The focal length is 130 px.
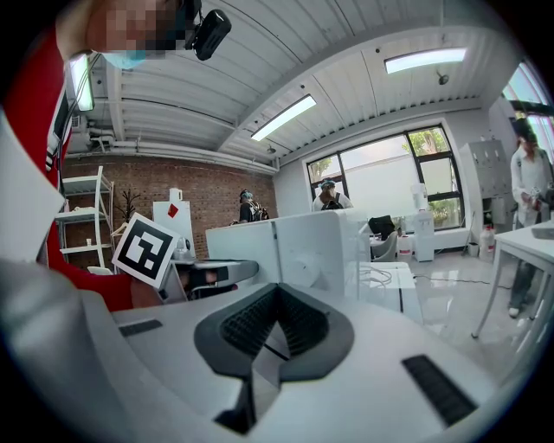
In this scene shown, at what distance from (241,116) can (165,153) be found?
57.46 inches

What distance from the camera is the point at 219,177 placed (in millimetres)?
2721

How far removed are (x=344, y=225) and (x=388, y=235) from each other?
8.580ft

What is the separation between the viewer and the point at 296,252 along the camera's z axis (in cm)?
16.4

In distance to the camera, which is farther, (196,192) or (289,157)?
(289,157)

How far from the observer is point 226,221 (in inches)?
109.11

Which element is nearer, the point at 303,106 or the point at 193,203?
the point at 303,106

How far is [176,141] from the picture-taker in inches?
77.58

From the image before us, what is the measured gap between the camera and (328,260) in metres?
0.137

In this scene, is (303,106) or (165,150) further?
(165,150)

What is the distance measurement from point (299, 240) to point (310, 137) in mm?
3254

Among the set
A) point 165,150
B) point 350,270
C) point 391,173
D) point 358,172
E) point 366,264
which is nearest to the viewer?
point 350,270

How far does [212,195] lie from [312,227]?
113.19 inches

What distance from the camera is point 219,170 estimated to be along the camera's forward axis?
2726 mm

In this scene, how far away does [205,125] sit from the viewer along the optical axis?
1819 mm

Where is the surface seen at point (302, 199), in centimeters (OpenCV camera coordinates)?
(64.0, -52.7, 330.4)

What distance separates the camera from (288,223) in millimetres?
172

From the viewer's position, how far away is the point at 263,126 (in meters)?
1.776

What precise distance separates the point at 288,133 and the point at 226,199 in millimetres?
1973

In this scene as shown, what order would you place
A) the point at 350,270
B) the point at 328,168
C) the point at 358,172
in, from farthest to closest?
the point at 328,168
the point at 358,172
the point at 350,270

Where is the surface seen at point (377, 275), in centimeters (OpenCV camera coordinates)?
(37.6, 20.9, 40.1)

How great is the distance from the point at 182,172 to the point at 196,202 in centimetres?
67.6

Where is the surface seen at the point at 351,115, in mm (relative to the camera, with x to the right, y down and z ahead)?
(1428, -2010, 1928)
